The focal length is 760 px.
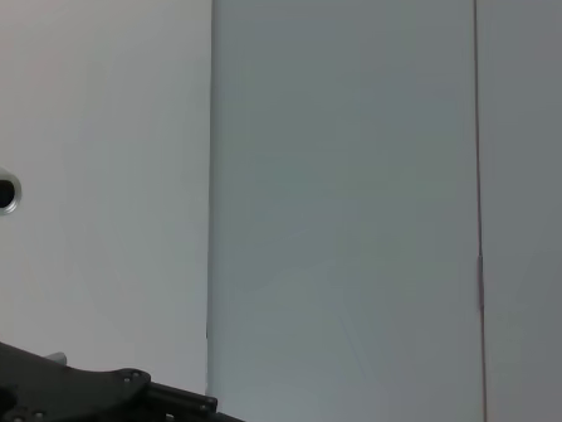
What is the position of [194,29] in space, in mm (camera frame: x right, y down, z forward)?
(-109, -228, 955)

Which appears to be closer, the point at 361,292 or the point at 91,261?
the point at 361,292

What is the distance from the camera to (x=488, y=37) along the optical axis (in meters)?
0.679

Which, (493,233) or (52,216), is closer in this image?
(493,233)

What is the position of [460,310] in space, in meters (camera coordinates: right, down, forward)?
(0.160, 0.088, 0.684)

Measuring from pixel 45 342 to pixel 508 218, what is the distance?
487mm

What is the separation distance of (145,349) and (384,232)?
0.323 metres

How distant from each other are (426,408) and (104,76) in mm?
501

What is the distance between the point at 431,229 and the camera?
71.2cm

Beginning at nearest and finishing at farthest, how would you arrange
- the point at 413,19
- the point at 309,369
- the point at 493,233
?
1. the point at 493,233
2. the point at 413,19
3. the point at 309,369

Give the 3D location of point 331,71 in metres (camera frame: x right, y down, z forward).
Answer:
(0.054, -0.150, 0.818)

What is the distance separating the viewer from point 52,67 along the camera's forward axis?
829mm

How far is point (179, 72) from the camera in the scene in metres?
0.936

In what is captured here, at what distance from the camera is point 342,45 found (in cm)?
80.7

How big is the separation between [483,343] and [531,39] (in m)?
0.261

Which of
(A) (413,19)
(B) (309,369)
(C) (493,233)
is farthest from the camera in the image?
(B) (309,369)

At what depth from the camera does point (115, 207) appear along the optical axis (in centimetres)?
86.9

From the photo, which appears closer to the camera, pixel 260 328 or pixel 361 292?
pixel 361 292

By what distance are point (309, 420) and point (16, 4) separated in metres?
0.540

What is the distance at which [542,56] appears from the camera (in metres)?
0.640

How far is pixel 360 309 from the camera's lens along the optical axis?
770 mm

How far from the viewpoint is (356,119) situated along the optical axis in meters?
0.788

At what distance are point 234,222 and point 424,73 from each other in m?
0.311
